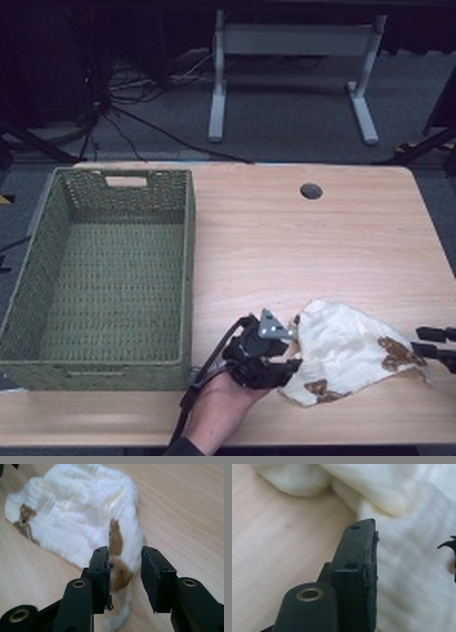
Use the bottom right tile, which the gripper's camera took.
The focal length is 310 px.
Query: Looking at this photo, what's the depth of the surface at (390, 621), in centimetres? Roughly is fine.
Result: That's 14 cm.
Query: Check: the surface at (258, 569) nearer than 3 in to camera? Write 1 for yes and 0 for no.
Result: 0
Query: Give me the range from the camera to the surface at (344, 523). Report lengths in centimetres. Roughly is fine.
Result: Close to 16 cm.
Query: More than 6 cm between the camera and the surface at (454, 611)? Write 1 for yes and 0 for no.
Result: 1
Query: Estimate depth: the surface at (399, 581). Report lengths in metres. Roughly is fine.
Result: Looks like 0.13 m.
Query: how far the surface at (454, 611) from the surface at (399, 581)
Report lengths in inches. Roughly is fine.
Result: Around 1 in, point to point.
